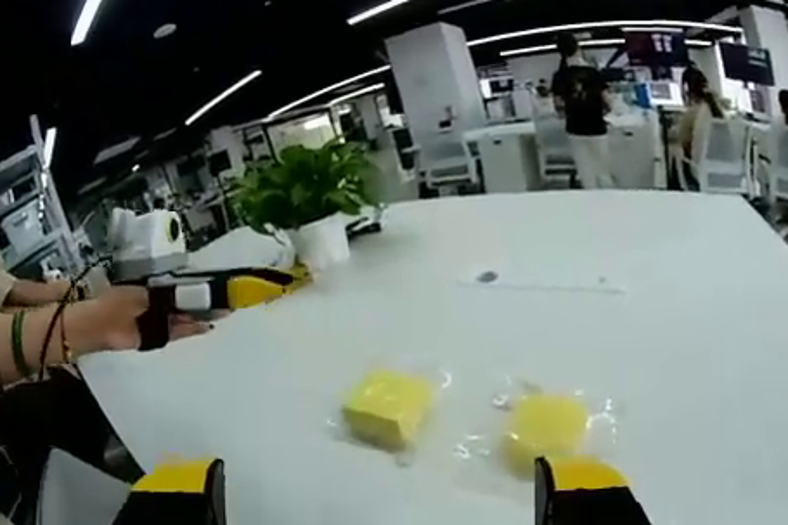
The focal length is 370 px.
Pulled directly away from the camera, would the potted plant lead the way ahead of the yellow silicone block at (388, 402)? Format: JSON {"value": "yes"}
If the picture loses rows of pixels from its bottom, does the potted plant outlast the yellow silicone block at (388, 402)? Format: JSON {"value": "yes"}
